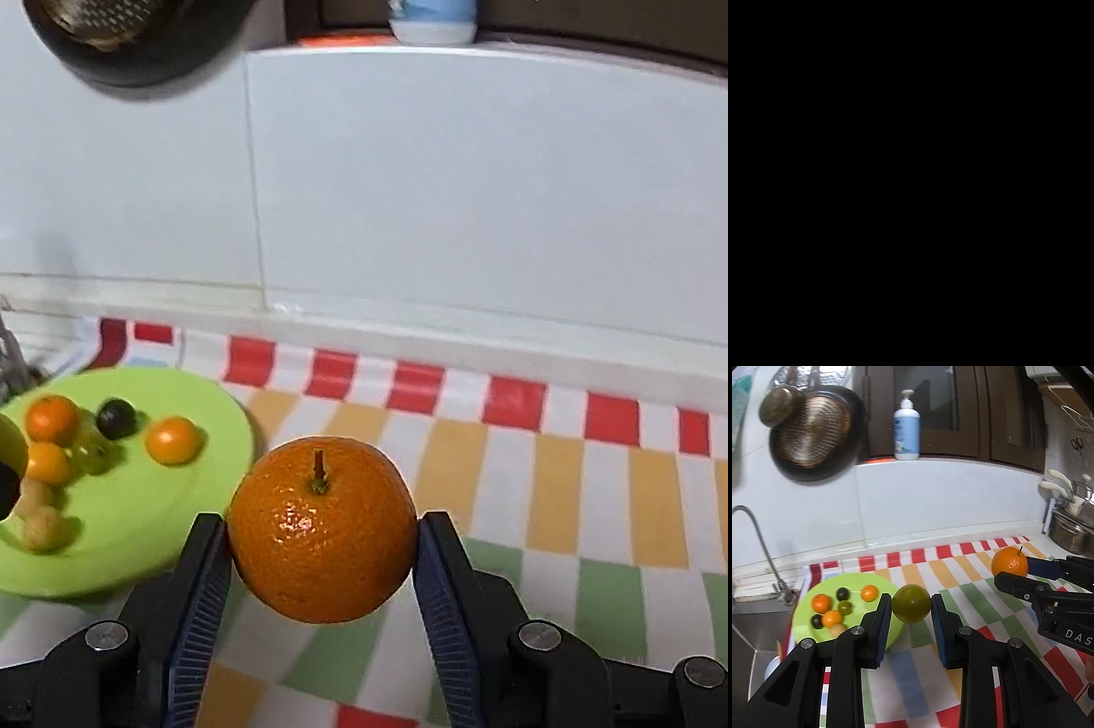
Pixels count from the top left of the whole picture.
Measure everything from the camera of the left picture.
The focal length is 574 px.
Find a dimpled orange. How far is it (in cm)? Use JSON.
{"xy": [322, 528], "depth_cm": 10.4}
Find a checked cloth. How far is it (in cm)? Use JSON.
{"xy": [638, 571], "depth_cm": 27.2}
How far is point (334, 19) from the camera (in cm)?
38.8
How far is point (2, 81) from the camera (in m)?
0.422
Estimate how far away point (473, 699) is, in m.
0.069
